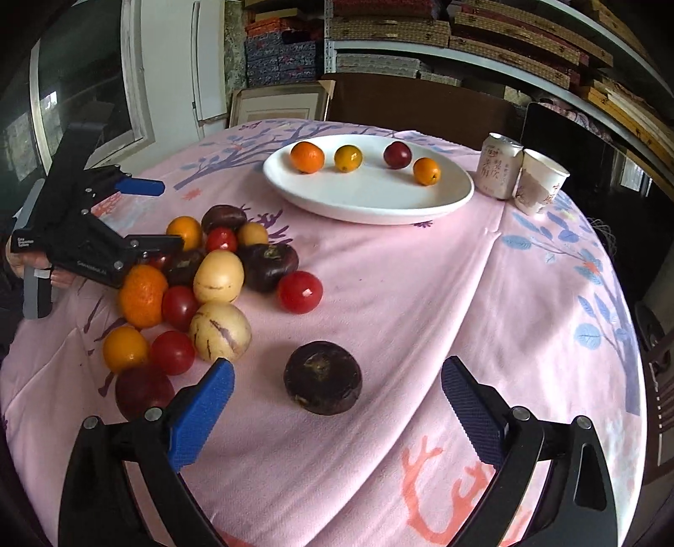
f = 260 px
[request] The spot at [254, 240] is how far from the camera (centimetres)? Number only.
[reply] 20.0
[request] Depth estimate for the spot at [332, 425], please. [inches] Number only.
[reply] 4.9
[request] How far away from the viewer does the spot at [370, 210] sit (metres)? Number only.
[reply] 0.201
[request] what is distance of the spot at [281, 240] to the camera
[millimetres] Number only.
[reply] 229
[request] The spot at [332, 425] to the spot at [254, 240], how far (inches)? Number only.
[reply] 5.9
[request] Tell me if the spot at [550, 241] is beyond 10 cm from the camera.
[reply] yes
